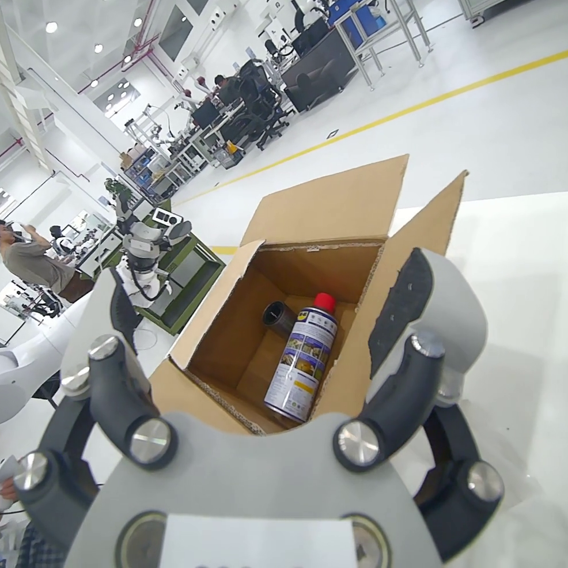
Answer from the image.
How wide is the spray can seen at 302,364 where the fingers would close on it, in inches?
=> 2.6 in
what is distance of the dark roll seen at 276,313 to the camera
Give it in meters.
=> The depth is 0.490 m.
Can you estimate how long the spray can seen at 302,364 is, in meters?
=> Around 0.193 m long.
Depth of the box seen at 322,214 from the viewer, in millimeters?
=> The camera is 392 mm from the box seen at 322,214.
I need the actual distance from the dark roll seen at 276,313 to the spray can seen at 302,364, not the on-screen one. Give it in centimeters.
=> Approximately 11.7 cm.
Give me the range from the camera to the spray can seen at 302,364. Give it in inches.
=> Looks like 15.4 in.
